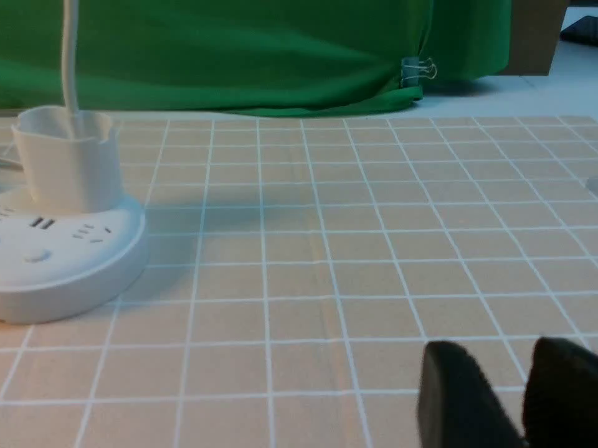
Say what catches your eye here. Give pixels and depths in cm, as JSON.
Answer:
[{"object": "binder clip", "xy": [417, 69], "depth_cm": 64.6}]

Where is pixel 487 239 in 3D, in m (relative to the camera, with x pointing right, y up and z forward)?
(0.146, -0.012, 0.442)

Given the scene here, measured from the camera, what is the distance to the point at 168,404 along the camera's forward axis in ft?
0.980

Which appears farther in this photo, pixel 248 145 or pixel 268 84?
pixel 268 84

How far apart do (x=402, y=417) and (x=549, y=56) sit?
2.135 ft

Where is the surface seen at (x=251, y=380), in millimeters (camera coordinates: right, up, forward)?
(-27, -88, 314)

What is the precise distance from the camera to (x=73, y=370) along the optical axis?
31.6cm

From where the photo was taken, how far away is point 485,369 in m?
0.329

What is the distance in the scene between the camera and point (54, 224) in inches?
15.03

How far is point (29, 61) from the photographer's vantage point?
582 mm

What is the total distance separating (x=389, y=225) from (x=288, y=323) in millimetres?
142

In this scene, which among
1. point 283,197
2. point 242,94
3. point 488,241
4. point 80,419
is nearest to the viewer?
point 80,419

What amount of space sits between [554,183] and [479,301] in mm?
201

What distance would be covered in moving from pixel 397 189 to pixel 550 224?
0.414 feet

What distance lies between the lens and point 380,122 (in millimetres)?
621

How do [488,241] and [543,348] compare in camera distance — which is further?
[488,241]

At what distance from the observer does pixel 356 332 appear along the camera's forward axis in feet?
1.147

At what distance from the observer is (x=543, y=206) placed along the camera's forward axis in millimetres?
488
